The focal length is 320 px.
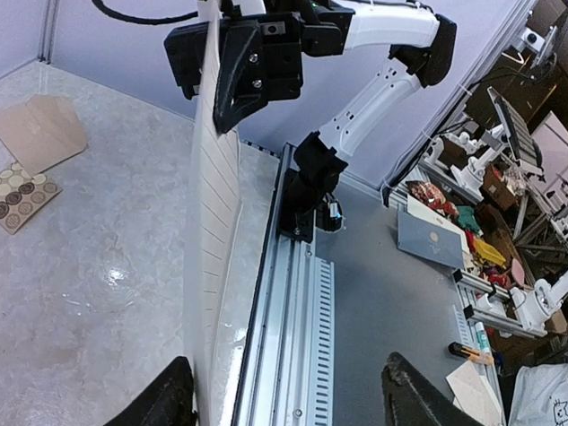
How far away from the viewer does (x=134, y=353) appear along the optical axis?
0.31m

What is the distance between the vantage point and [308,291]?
49.8cm

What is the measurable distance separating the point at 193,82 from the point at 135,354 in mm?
296

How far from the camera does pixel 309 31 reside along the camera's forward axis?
27.6cm

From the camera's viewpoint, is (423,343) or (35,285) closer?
(35,285)

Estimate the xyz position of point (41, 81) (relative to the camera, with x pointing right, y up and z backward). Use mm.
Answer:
(-555, 303, -535)

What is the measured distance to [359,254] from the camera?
0.62 m

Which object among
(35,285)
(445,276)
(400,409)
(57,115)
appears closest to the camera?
(400,409)

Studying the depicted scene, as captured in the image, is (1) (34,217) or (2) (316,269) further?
(2) (316,269)

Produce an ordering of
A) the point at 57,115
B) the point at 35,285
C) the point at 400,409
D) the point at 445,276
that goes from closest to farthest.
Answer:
1. the point at 400,409
2. the point at 35,285
3. the point at 57,115
4. the point at 445,276

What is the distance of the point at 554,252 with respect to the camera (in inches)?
99.09

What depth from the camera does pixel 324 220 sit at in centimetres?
64.2

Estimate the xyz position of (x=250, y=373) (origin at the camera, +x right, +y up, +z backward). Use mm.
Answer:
(-42, -201, -362)

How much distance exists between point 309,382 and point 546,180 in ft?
14.39

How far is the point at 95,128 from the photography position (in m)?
0.52

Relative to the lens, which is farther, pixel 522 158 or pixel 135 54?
pixel 135 54

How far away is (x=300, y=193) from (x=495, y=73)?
0.55 m

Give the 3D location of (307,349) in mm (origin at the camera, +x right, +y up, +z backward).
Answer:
(33, -193, -422)

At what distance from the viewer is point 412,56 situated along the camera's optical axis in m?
0.42

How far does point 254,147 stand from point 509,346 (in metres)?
2.36

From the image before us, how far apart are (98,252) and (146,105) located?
406mm

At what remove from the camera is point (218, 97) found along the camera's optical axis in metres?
0.17

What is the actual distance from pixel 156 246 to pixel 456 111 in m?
0.70
